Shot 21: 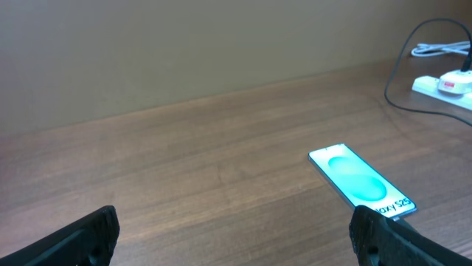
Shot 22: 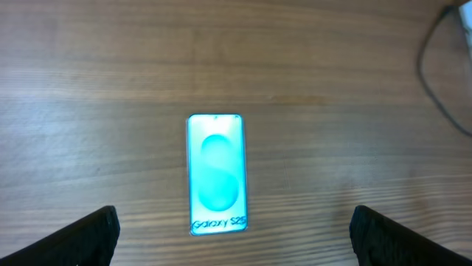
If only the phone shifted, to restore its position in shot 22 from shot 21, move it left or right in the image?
left

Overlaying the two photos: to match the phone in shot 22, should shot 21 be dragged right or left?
left

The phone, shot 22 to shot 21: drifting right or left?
right

